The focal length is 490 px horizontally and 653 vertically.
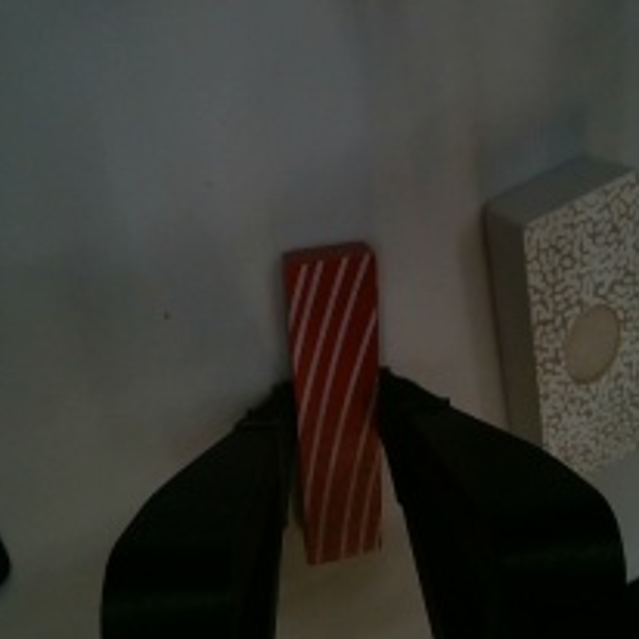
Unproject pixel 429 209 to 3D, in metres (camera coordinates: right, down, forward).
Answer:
(0.030, -0.022, 0.131)

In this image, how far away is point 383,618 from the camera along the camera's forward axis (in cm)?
16.6

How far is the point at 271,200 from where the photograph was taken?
125 millimetres

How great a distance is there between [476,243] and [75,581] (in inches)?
5.53

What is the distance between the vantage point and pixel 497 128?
127 mm

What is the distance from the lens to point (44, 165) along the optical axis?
117mm

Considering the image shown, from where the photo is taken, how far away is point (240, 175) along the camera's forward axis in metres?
0.123

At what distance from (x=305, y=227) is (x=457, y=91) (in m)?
0.047

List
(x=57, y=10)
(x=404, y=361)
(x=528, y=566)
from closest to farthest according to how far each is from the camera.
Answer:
(x=528, y=566) → (x=57, y=10) → (x=404, y=361)

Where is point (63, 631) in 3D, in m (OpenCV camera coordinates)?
(-0.080, 0.073, 0.151)

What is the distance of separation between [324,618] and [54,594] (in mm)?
84

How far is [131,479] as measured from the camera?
14.2cm

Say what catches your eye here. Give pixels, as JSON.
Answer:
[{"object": "rice", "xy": [575, 311]}, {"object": "salmon", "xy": [333, 373]}]

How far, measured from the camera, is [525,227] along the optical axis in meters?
0.118

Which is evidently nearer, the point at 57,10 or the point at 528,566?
the point at 528,566

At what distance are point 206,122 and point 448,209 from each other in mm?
65

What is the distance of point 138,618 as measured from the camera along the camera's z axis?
6.9cm

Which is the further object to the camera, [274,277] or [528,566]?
[274,277]
